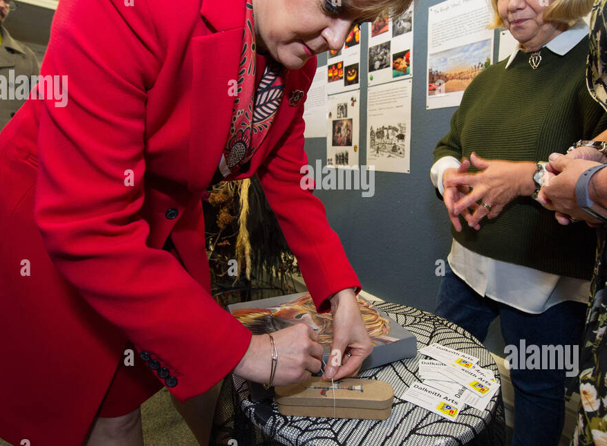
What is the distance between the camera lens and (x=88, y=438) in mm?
674

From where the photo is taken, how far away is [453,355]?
78 cm

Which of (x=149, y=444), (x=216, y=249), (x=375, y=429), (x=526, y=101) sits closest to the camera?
(x=375, y=429)

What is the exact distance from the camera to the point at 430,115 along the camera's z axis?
175 centimetres

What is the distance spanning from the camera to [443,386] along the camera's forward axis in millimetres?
683

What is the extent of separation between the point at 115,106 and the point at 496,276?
39.8 inches

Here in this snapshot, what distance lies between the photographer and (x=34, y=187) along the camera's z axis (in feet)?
2.00

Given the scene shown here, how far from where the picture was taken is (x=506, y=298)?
1.06 metres

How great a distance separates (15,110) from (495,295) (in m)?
2.82

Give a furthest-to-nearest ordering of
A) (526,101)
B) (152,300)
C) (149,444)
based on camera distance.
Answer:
(149,444)
(526,101)
(152,300)

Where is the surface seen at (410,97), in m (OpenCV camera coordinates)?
(0.52, -0.61, 1.84)

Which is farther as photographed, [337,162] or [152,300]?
[337,162]

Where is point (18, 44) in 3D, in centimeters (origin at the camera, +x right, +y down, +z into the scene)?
(-163, -103, 238)

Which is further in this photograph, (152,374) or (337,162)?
(337,162)

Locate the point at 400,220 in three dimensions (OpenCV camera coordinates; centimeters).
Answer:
(52, -1, 203)

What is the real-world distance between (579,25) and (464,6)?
693 millimetres

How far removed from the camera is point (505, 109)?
106cm

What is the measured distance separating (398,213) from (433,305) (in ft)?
1.65

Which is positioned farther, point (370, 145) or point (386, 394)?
point (370, 145)

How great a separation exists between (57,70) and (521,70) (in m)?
1.10

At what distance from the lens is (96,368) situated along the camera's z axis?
0.62 meters

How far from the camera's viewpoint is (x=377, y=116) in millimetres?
2074

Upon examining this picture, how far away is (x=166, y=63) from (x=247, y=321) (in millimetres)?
536
